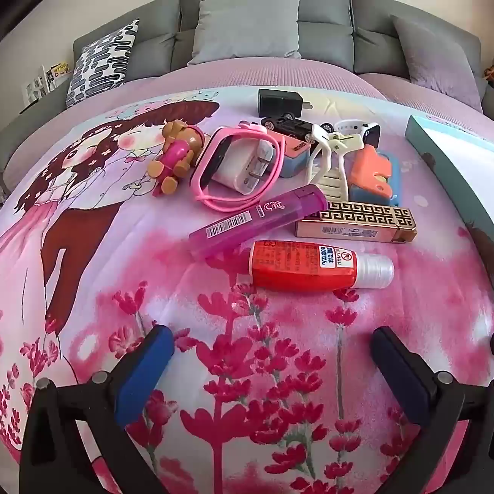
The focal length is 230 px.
width across the red bottle = 23 mm.
the red bottle camera distance = 108 mm.
